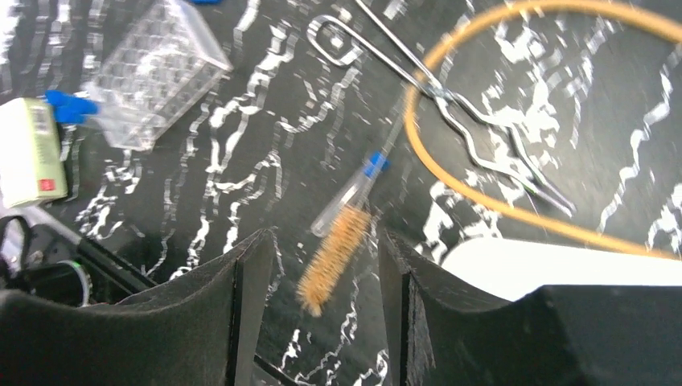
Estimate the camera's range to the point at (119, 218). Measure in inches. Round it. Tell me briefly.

Measured from the camera, the point at (119, 218) is 15 inches away.

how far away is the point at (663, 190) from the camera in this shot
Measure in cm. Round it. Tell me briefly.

The estimated depth of the point at (663, 190) from the camera is 21 centimetres.

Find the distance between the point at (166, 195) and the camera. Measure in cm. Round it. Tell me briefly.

Looking through the camera, the point at (166, 195) is about 35 centimetres away.

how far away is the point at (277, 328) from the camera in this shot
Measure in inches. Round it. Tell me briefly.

The distance between the lens and the point at (277, 328) is 12 inches.

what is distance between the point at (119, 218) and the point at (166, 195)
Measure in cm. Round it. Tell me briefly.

Going straight from the point at (119, 218) to the point at (166, 195) covers 7 centimetres.

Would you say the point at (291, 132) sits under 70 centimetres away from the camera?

Yes.

